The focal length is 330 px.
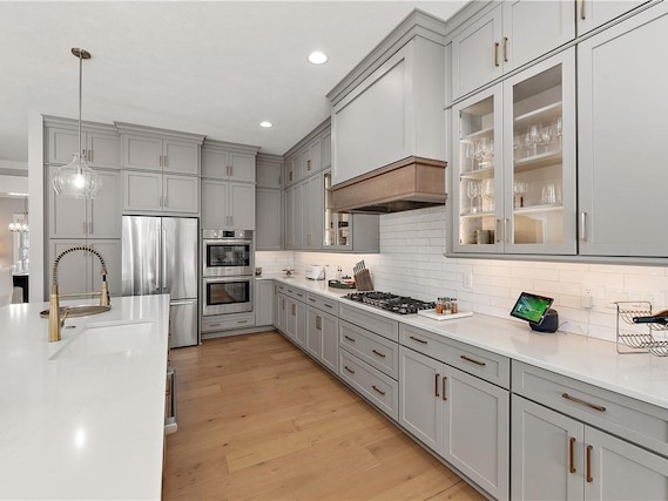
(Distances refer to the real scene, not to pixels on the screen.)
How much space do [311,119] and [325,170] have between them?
2.08ft

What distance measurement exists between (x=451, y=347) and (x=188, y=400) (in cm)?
240

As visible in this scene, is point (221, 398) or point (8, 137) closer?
point (221, 398)

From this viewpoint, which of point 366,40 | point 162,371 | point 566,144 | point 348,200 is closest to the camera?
point 162,371

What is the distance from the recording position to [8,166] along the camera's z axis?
5.84 m

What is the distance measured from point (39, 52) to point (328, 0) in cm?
236

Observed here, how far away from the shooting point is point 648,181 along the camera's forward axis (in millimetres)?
1421

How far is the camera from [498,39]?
203 centimetres

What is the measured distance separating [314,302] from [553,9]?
3.15 m

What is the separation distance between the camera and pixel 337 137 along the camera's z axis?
3.24 m

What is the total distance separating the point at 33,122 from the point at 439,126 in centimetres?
453

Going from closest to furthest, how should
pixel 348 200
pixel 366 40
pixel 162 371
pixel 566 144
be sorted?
pixel 162 371 → pixel 566 144 → pixel 366 40 → pixel 348 200

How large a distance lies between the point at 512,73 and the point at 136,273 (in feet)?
14.5

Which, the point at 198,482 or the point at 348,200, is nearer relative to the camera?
the point at 198,482

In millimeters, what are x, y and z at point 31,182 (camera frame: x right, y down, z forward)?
(-3535, -794, 3810)

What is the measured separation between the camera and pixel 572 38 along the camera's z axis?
1.66m

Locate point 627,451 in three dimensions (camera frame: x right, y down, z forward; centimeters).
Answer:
(109, 75, 126)

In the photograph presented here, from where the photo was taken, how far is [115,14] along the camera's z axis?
7.17ft

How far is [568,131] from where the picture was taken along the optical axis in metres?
1.68

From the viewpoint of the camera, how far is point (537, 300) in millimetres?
2029

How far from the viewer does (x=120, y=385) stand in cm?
120

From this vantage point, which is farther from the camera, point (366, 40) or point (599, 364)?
point (366, 40)

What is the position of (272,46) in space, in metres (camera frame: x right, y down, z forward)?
(-0.47, -1.57, 2.55)
